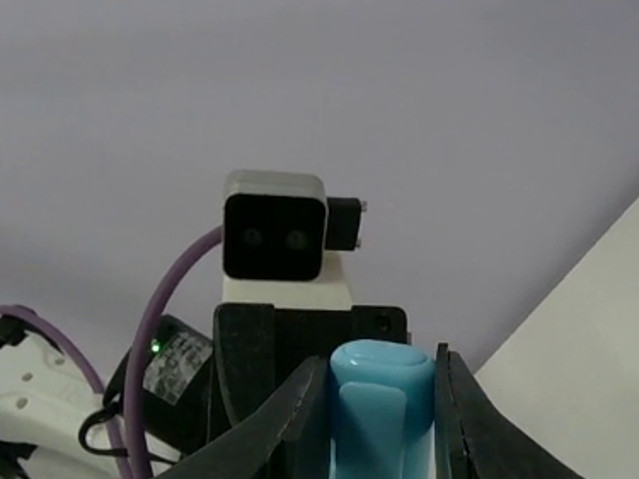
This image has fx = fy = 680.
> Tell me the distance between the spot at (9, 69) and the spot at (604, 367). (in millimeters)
Around 622 mm.
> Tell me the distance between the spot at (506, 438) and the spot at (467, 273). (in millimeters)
Around 676 mm.
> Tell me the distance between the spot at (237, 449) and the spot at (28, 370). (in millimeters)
Around 417 mm.
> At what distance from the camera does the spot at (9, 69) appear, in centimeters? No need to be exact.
Around 70 cm.
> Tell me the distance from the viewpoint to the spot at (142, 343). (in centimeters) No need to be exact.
Around 33 cm.
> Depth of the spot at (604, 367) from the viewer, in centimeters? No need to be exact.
Around 54 cm.
